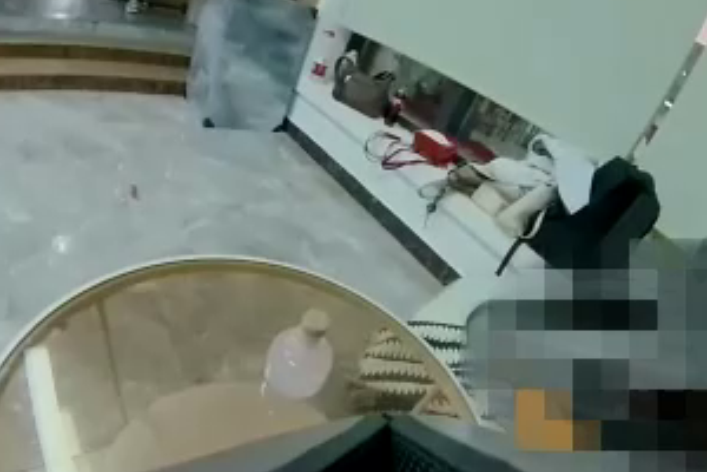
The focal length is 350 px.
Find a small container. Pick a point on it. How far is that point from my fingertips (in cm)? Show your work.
Where the fingertips would meet: pixel (408, 406), depth ≈ 11.0 cm
Small container: pixel (302, 350), depth ≈ 37.9 cm
Ahead = object depth − fingertip depth = 37.9 − 11.0 = 26.9 cm
Right of the fingertips ≈ -9.7 cm
Down from the fingertips ≈ 6.6 cm
Distance = √(ahead² + right² + down²) = √(26.9² + (-9.7)² + 6.6²) = 29.3 cm
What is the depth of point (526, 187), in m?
1.187
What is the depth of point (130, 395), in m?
0.452
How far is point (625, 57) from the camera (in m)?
1.105
